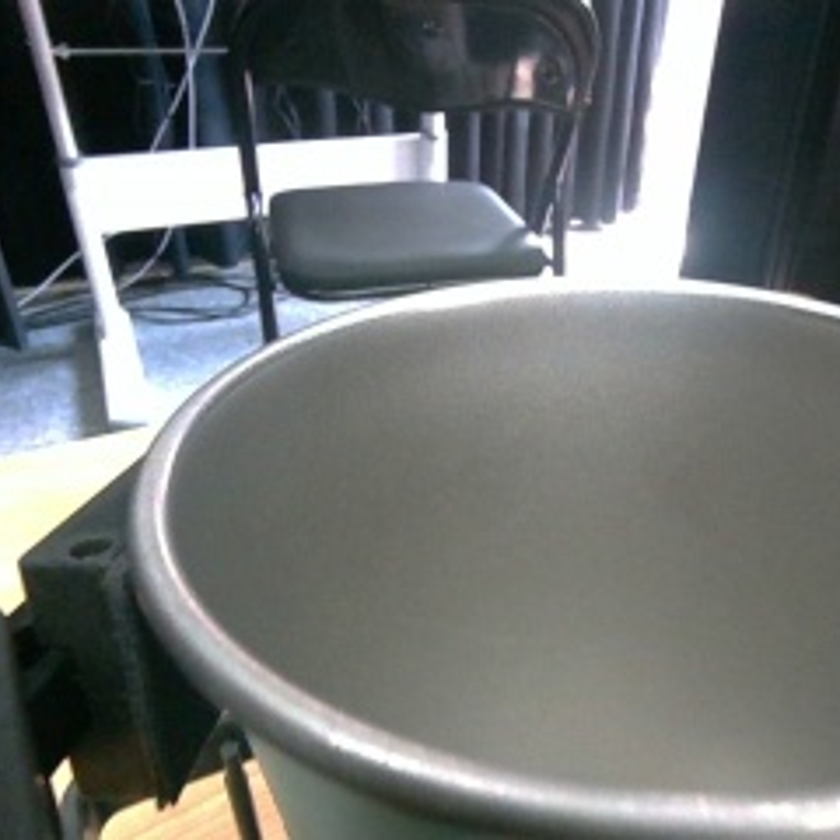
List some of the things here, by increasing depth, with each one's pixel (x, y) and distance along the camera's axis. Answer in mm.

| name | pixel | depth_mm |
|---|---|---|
| black folding chair | [407, 54] | 873 |
| white metal stand | [117, 194] | 1471 |

